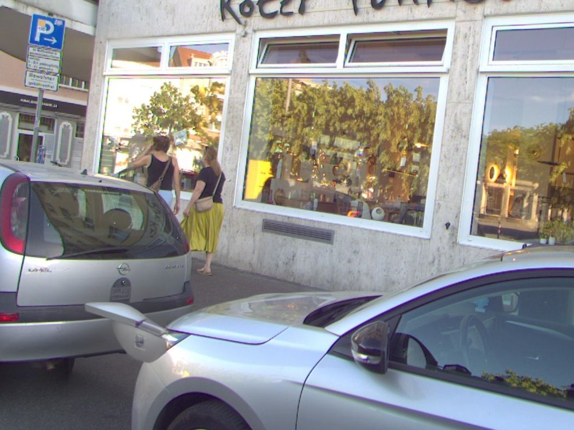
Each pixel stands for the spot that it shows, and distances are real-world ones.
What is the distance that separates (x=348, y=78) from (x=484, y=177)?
7.32ft

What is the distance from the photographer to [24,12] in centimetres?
991

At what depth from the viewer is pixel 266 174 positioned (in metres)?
8.84

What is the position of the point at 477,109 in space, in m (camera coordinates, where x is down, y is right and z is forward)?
(-1.20, 2.25, 6.16)

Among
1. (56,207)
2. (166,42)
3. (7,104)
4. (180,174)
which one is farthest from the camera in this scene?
(7,104)

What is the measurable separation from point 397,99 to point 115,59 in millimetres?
5818

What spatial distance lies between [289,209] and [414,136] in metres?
6.04

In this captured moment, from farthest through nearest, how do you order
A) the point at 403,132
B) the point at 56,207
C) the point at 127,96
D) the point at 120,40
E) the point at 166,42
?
the point at 403,132 > the point at 127,96 > the point at 120,40 > the point at 166,42 > the point at 56,207

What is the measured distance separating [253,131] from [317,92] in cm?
712

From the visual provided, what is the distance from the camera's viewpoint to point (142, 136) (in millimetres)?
11428

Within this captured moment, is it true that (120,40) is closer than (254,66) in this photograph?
No

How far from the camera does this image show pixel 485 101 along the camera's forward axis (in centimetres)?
602

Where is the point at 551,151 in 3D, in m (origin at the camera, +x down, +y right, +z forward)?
(-1.25, 5.42, 10.48)

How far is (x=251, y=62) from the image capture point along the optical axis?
8324mm

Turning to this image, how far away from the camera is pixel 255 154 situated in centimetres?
859

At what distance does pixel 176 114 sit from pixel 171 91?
47cm

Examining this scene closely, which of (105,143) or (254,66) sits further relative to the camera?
(105,143)

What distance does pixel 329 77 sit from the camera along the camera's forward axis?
745 cm

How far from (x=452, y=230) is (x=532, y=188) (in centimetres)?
549

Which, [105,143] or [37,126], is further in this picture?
[37,126]

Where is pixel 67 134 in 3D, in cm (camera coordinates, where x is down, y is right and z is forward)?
(-368, -1016, 2720)

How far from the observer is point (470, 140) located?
20.1 ft

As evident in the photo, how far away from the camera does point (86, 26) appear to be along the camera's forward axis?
10727 mm
